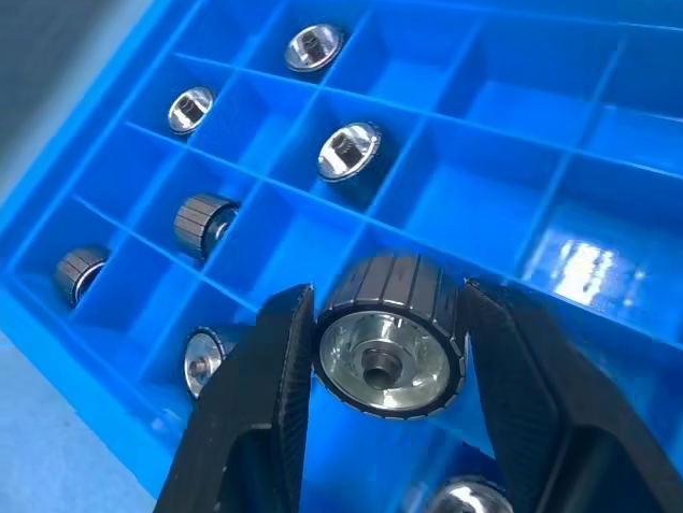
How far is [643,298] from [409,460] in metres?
0.096

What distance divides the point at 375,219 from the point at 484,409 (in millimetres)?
88

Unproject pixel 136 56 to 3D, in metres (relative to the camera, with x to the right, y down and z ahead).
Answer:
(-0.111, -0.108, 0.227)

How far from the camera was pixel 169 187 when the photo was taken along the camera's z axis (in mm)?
213

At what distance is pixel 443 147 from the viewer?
0.176 m

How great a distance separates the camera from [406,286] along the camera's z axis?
0.102 meters

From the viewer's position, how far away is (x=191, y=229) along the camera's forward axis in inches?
7.73

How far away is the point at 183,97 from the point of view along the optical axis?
23.4 centimetres

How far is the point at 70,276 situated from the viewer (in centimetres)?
21.1

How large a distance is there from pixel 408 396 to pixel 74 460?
207mm

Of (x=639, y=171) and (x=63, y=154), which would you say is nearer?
(x=639, y=171)

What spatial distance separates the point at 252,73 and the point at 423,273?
157mm

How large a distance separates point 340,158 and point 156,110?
0.403 feet

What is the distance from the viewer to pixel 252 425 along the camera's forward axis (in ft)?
0.202

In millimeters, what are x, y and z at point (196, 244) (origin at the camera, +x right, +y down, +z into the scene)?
(-67, -5, 195)

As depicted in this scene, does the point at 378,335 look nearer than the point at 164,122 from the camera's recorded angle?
Yes

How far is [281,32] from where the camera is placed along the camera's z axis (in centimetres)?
22.7

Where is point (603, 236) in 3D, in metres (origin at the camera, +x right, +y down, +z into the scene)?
(0.094, -0.007, 0.151)

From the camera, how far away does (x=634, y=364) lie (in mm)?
131

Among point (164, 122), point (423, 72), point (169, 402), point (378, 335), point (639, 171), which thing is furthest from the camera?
point (164, 122)

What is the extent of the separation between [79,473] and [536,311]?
24.3 cm

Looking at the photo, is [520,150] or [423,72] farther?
[423,72]

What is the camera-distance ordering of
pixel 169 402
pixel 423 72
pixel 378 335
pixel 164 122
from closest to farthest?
pixel 378 335 < pixel 169 402 < pixel 423 72 < pixel 164 122
